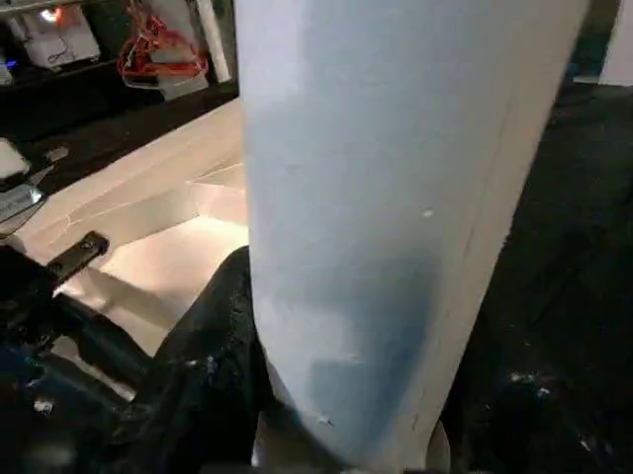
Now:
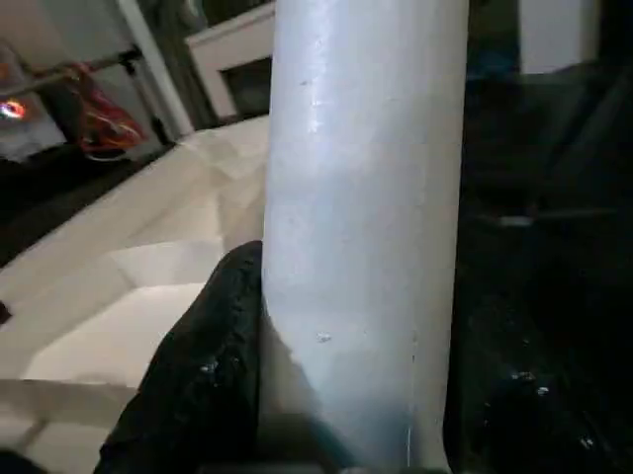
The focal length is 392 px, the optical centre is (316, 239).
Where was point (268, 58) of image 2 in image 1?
hidden
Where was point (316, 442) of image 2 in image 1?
moved
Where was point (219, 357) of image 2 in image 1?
on the gripper
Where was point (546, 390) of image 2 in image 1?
on the gripper
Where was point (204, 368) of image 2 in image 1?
on the gripper
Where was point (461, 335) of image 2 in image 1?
on the gripper
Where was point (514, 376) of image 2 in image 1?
on the gripper
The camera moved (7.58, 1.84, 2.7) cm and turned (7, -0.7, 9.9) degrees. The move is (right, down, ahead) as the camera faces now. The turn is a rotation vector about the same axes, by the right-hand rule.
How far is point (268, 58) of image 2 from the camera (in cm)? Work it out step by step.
Same point in image 1: hidden, so can't triangulate
Depth by eye ≈ 71.2 cm
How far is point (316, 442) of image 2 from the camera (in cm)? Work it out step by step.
Same point in image 1: it moved, so can't triangulate
Depth by eye ≈ 7.8 cm
